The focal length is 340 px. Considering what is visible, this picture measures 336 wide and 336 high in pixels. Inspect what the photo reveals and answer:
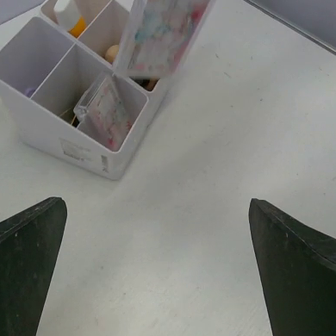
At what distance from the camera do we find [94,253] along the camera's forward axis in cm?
38.9

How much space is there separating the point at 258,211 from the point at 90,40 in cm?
35.7

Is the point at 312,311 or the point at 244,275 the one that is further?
the point at 244,275

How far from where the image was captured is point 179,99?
51.4cm

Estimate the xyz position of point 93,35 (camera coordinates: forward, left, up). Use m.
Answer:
(0.419, 0.093, 0.164)

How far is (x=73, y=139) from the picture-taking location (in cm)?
37.6

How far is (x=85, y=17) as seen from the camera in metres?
0.465

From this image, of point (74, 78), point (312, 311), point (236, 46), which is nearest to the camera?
point (312, 311)

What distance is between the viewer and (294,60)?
0.585 meters

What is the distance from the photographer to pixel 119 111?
0.404 m

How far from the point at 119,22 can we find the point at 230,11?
26.9cm

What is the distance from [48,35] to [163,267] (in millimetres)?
301

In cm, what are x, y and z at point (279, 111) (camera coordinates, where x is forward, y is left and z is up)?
(52.5, -17.3, 8.8)

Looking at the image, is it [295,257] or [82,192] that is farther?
[82,192]

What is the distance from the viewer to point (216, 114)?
0.508 m

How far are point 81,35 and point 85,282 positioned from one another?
0.930 ft

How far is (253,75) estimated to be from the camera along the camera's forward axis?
0.556 metres

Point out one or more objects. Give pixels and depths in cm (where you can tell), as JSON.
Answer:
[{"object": "flat clear case", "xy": [169, 14]}, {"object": "clear pinkish packet", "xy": [105, 114]}, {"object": "orange tube", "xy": [69, 12], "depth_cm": 37.7}]
